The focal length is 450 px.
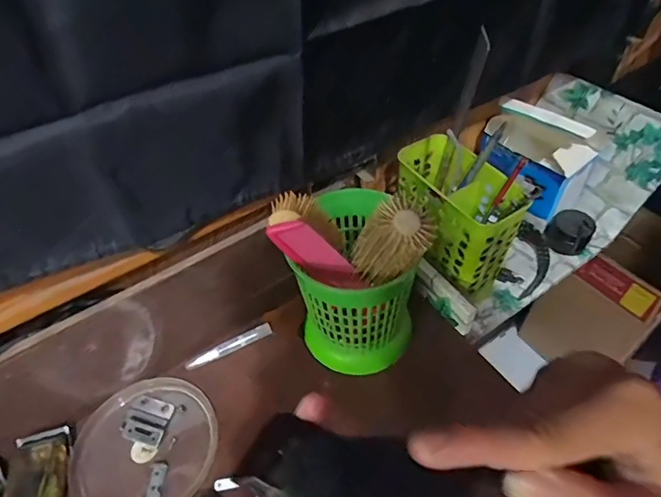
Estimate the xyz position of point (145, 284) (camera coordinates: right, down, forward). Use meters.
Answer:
(-0.167, 0.032, 0.405)

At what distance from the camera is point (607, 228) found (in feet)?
2.030

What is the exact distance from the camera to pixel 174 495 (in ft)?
1.323

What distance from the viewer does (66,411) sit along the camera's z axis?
44.5 cm

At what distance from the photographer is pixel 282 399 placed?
1.503ft

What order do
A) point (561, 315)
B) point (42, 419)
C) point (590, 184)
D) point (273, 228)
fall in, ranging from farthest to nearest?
point (561, 315)
point (590, 184)
point (42, 419)
point (273, 228)

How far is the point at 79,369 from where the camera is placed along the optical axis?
1.384 feet

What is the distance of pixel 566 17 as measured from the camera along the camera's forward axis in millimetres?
599

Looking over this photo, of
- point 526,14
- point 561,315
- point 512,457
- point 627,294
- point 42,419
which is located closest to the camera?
point 512,457

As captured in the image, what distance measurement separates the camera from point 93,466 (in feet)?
1.391

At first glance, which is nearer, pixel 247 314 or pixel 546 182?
pixel 247 314

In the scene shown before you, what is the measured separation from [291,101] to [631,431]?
0.898ft

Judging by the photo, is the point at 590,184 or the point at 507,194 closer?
the point at 507,194

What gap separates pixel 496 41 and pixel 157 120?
21.01 inches

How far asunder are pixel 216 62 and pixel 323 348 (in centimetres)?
30.2

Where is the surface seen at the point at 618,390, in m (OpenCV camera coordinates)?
(0.104, 0.051, 0.162)

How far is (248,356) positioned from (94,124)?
0.293 metres

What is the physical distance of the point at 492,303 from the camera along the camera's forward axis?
1.859 feet

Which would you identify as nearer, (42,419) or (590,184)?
(42,419)

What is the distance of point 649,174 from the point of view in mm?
586

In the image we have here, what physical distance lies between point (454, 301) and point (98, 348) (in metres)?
0.352

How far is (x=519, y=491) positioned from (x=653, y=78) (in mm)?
1000

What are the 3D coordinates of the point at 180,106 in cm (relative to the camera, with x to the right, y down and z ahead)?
(-9.6, -9.1, 28.7)
